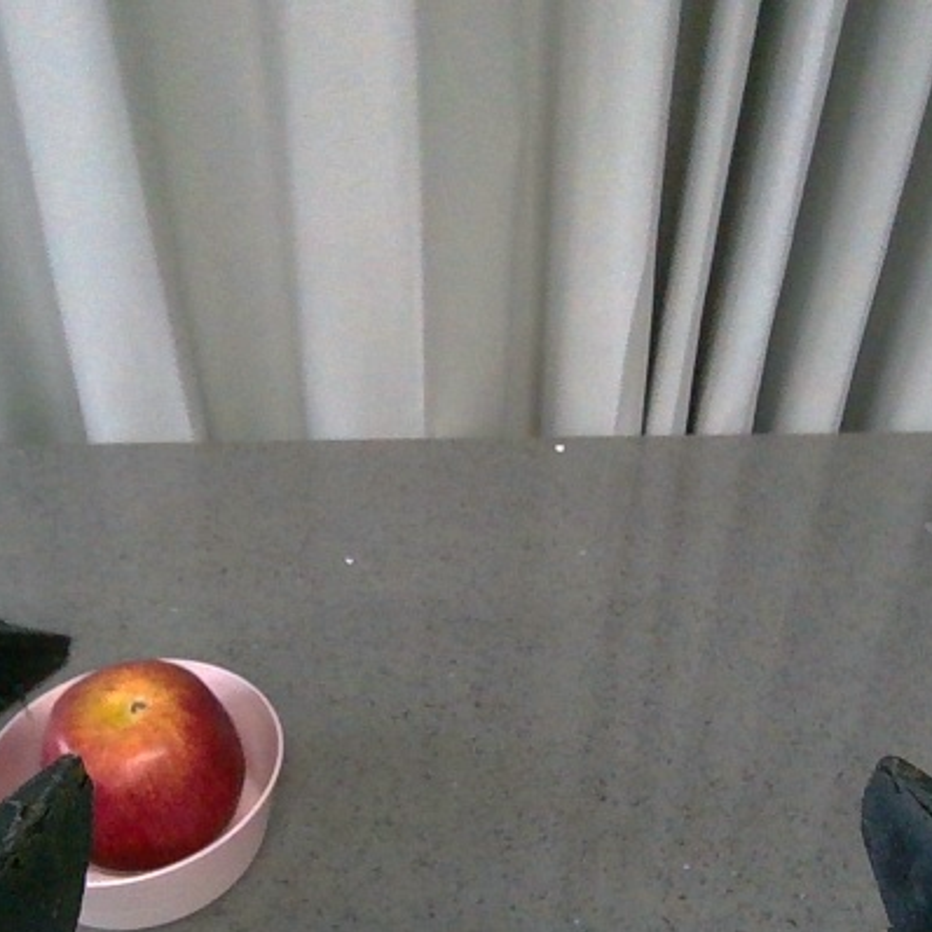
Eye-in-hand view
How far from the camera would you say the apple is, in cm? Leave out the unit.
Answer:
34.6
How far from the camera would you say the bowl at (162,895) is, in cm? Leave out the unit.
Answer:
34.1
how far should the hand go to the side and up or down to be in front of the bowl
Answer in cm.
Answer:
left: 9.6, down: 20.4
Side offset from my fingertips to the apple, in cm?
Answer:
left: 10.1
